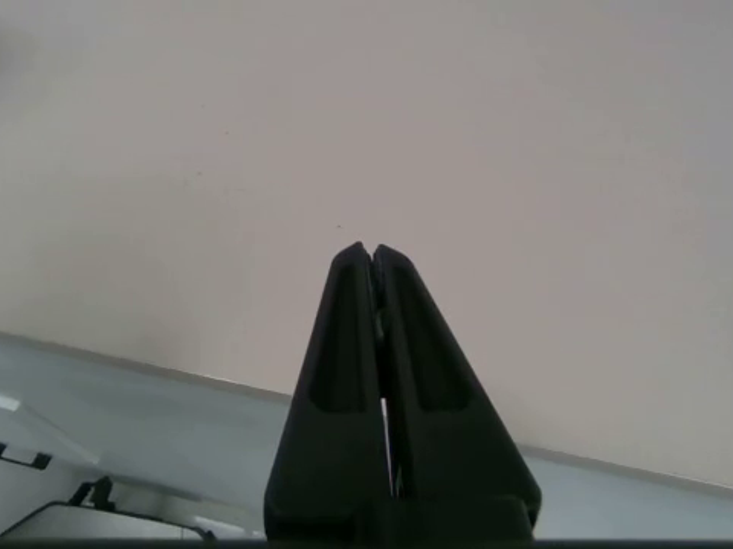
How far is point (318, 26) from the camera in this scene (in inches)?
15.66

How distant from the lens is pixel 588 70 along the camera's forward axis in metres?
0.390

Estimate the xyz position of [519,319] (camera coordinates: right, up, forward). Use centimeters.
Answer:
(8.4, -2.5, 28.0)

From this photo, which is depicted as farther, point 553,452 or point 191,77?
point 191,77

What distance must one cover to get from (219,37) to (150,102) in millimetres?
84

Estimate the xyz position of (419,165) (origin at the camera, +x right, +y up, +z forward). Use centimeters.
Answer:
(3.4, 7.2, 33.0)

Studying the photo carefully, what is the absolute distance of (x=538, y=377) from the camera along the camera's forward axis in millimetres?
266

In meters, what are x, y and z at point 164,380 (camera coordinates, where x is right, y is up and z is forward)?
(-0.105, -0.055, 0.254)

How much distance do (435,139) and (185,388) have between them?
0.737ft

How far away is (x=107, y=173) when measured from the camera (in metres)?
0.310

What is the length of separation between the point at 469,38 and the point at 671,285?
0.787 feet

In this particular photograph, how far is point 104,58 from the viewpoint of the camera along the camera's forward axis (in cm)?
36.3

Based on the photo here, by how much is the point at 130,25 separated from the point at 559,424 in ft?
1.366

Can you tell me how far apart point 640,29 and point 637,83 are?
71 mm

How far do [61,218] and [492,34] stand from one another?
0.347 m

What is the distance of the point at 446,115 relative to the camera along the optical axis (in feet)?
1.168

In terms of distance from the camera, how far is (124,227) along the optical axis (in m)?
0.290

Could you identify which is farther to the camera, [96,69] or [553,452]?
[96,69]

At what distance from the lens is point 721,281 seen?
0.301 m

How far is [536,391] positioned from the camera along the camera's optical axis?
0.263 meters

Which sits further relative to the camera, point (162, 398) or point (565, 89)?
point (565, 89)
